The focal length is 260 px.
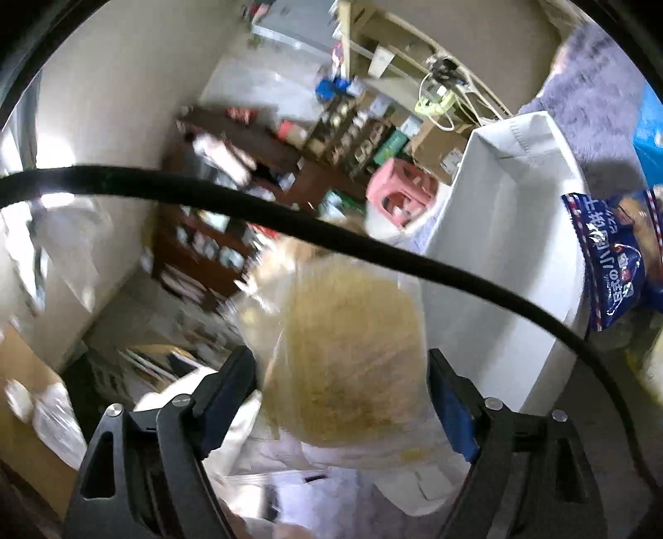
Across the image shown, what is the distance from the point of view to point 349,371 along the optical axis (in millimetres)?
104

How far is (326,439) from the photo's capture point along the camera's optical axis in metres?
0.100

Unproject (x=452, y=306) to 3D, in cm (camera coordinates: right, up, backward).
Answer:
(11.5, -2.4, -23.6)

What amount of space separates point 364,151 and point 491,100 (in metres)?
1.898

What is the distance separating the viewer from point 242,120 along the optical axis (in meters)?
2.016

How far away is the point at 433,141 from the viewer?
3.172 feet

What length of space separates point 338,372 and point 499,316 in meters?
0.217

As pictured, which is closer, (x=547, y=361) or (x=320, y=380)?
(x=320, y=380)

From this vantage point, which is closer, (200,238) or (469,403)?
(469,403)

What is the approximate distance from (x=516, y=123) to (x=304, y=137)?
223.5 centimetres

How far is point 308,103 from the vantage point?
198.7 centimetres

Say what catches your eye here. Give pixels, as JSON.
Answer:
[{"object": "dark blue snack packet", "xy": [609, 265]}, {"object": "black cable", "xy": [290, 224]}]

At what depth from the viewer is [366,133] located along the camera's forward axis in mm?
2021

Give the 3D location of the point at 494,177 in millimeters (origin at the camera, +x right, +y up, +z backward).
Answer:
(167, 111, -217)

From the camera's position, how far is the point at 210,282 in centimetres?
297.1

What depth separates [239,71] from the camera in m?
1.799

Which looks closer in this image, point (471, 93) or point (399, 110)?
point (471, 93)

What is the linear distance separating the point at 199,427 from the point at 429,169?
124.5cm
